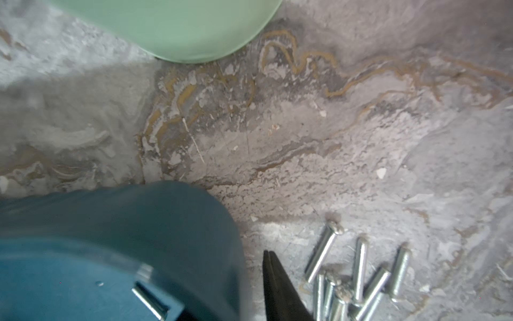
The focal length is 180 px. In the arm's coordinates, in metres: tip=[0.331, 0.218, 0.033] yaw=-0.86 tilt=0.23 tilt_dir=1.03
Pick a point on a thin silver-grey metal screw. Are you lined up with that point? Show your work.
Thin silver-grey metal screw: at (334, 230)
Where the gripper would land: (250, 233)
Offset right in the image ≈ 0.051 m
Offset up in the image ≈ 0.006 m
Image right, in the arm's axes = (cos(yaw), sin(yaw)) = (cos(-0.86), sin(-0.86)) = (0.652, -0.758)
Image up, in the arm's axes = (-sin(yaw), cos(yaw)) = (0.758, 0.652)
Move = offset right × image right + offset up × image up = 0.051 × (0.652, -0.758) + 0.006 × (0.758, 0.652) = (0.038, -0.035) m
New position = tip + move = (0.331, 0.218) + (0.038, -0.035) = (0.369, 0.183) m
Length of the move = √(0.038² + (-0.035)²) = 0.052 m
Lined up (within 0.02 m)? 0.052 ≥ 0.02, so no
